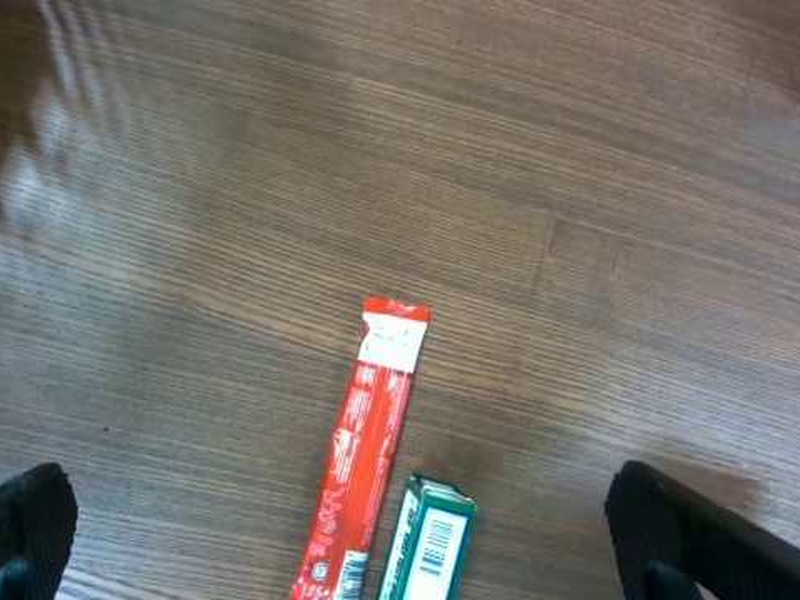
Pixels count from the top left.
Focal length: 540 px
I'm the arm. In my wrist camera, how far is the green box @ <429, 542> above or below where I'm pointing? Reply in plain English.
The end-effector-frame vertical offset from the gripper line to the green box @ <429, 542> comes out to 11.5 centimeters down.
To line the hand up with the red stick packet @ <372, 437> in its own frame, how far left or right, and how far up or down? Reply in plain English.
In gripper coordinates, pointing the fingers straight at the red stick packet @ <372, 437> calls for a shift of 1.3 centimeters right and 9.2 centimeters down.
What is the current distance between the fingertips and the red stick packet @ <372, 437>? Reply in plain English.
The red stick packet @ <372, 437> sits 15.4 centimeters from the gripper's fingertips.
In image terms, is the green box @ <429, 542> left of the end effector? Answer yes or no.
No
